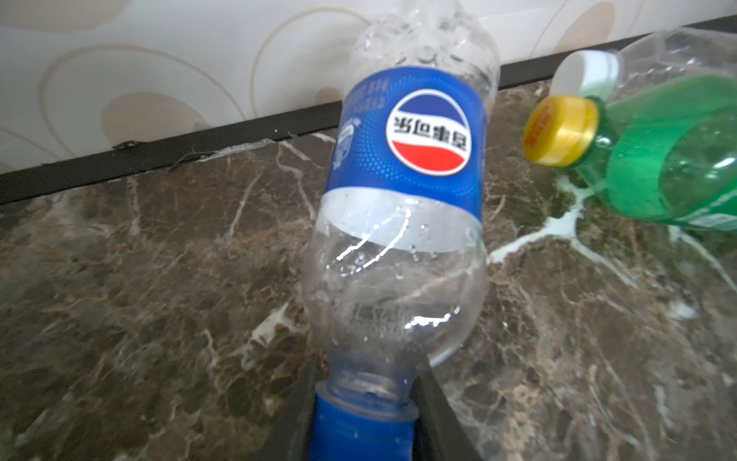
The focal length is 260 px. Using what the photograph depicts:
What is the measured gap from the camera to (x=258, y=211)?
0.14 meters

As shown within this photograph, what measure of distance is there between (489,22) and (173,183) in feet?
0.74

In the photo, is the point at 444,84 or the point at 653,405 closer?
the point at 444,84

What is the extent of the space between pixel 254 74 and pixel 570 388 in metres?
0.23

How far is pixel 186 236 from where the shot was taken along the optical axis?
12.9cm

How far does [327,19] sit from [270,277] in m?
0.14

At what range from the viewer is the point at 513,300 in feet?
0.42

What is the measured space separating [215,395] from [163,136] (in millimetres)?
154

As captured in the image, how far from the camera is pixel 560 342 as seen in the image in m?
0.12

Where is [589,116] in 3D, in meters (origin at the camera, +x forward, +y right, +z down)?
(0.114, 0.099, -0.047)

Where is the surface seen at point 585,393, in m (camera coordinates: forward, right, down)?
(0.116, 0.099, 0.069)

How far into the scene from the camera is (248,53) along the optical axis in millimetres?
149

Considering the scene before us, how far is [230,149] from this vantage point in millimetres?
149

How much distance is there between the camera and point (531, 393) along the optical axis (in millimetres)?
115

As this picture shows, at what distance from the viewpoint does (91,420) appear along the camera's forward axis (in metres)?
0.10

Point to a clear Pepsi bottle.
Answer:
[407,191]

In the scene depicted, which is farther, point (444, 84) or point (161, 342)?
point (161, 342)

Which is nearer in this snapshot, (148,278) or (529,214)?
(148,278)
